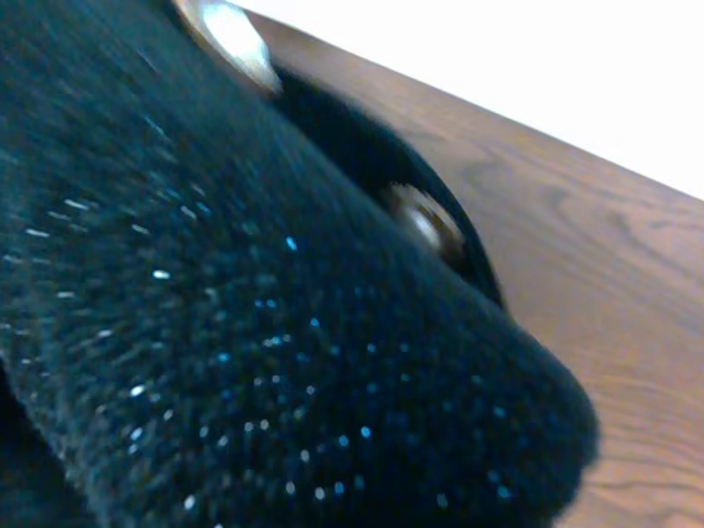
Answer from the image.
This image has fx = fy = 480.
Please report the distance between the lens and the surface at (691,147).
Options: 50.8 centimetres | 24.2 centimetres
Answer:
50.8 centimetres
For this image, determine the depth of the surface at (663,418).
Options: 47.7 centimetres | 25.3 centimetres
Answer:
47.7 centimetres
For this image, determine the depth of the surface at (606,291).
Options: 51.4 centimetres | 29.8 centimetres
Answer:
51.4 centimetres
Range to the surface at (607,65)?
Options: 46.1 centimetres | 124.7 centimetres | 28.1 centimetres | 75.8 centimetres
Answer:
46.1 centimetres
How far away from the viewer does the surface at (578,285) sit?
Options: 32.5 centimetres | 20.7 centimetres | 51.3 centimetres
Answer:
51.3 centimetres
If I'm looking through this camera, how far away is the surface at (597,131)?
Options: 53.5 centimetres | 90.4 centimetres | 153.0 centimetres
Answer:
53.5 centimetres
